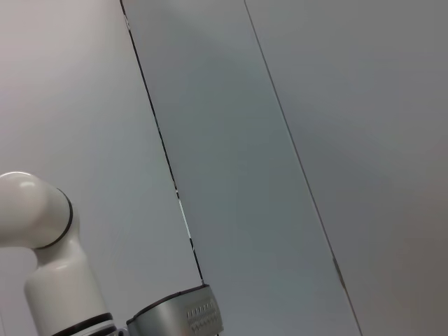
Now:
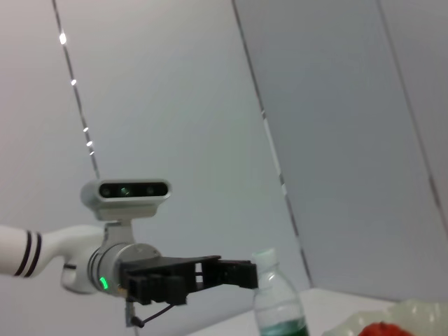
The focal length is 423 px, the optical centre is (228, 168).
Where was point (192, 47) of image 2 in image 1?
[103, 133]
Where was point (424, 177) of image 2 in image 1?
[329, 258]
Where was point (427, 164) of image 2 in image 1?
[330, 245]
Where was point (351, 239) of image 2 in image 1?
[268, 325]
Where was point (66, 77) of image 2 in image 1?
out of view
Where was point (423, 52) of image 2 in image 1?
[316, 142]
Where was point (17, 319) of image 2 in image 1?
out of view
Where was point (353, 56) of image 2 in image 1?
[257, 144]
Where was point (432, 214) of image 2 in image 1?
[340, 295]
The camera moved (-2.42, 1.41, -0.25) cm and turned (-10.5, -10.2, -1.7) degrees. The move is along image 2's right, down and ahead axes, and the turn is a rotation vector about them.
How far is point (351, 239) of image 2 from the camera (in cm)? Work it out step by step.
In image 1: (268, 325)
Lens distortion: small
Without the rotation = (268, 325) rotated by (10.5, 10.2, 1.7) degrees = (339, 247)
Shift in x = 339 − 351 = -12 px
Pixels from centre = 339 − 228 = 111 px
Depth = (focal length × move right − pixels from centre × move ahead) / shift = (423 × (-2.42) − 111 × (-0.25)) / (-12) = (-1023.66 − (-27.75)) / (-12) = -995.91 / (-12) = 83.0 cm
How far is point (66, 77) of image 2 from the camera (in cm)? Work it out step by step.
In image 1: out of view, so can't triangulate
Depth by eye ≈ 88.6 cm
